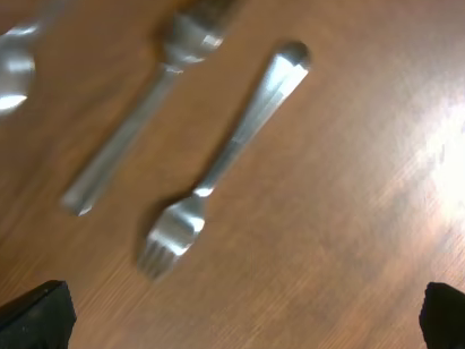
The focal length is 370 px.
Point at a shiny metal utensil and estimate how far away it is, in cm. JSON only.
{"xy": [179, 224], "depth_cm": 24.9}
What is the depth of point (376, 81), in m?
0.241
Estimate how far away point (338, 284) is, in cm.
25.8
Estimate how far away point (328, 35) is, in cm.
23.7
